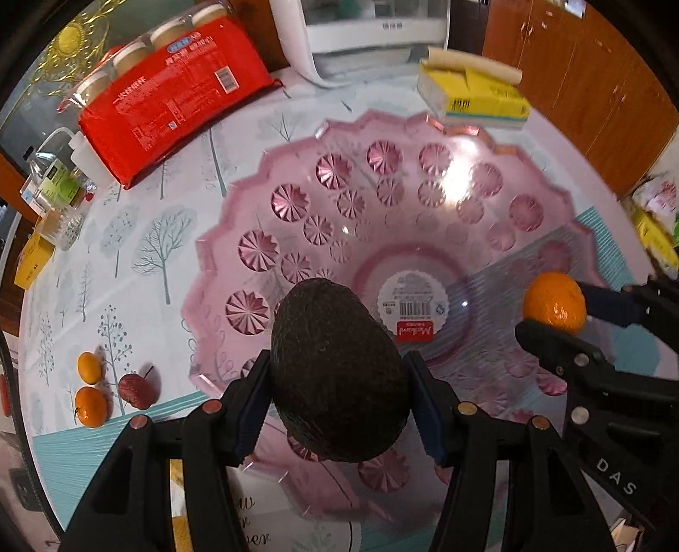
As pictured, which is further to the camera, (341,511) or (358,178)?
(358,178)

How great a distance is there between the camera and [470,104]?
24.0 centimetres

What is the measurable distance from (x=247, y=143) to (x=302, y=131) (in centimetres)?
7.1

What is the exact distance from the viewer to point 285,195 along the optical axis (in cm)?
18.3

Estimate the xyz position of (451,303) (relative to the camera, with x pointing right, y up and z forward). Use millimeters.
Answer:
(84, -20, 186)

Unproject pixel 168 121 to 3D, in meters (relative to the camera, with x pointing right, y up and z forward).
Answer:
(-0.237, 0.220, 0.265)

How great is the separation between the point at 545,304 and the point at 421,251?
0.378 ft

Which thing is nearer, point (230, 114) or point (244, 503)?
point (244, 503)

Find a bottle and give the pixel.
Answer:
(54,182)

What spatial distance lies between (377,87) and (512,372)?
397mm

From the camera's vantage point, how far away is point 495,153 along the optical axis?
0.169 m

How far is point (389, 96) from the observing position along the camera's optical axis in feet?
1.015

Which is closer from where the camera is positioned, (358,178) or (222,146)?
(358,178)

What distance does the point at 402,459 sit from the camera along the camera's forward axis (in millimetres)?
115

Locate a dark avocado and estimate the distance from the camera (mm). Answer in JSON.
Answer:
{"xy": [337, 367], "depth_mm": 83}

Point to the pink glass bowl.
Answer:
(393,178)

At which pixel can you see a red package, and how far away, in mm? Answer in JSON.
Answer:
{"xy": [166, 96], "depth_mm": 241}

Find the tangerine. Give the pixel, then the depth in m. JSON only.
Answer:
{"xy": [555, 302], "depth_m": 0.098}

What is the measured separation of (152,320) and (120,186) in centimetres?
28.9

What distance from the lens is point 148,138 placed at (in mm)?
259

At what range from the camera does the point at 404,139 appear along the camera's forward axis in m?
0.191

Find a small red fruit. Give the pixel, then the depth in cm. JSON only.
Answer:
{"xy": [136, 390], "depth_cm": 15.6}

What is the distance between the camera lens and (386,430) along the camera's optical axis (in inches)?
3.15
